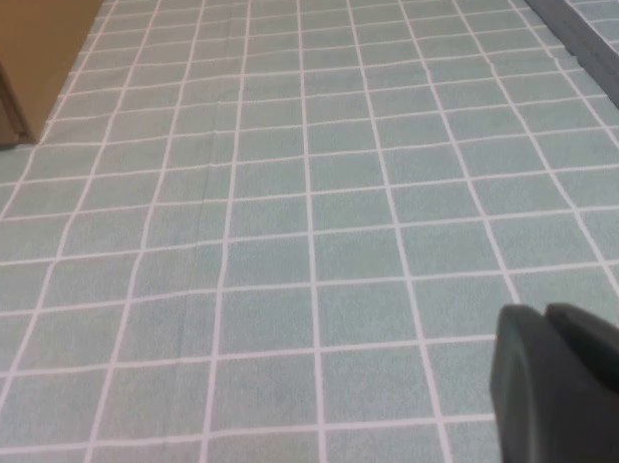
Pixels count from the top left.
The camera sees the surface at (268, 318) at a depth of 297 millimeters.
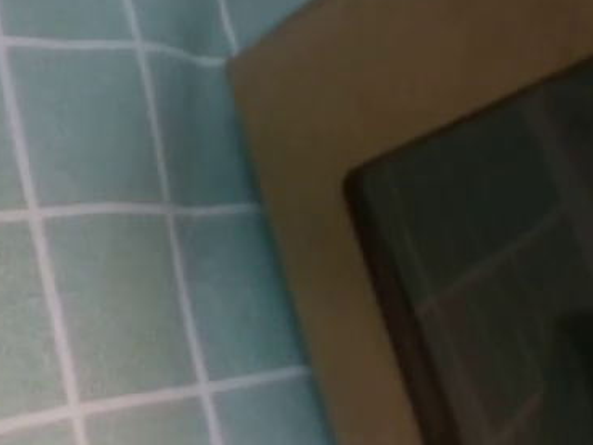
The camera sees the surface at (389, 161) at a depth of 252 millimeters.
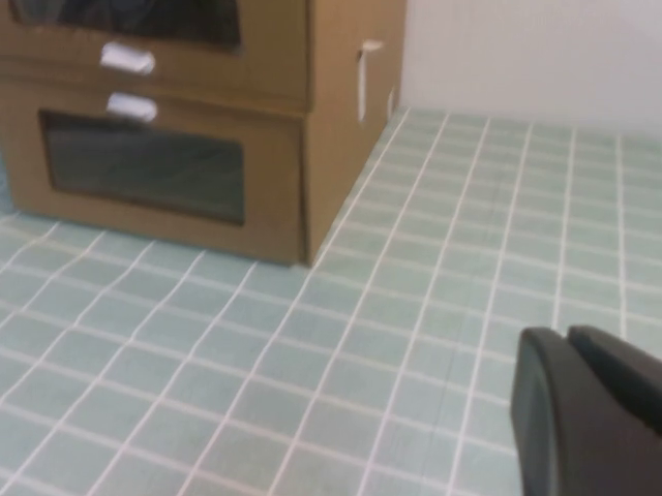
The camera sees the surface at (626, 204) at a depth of 612 millimeters.
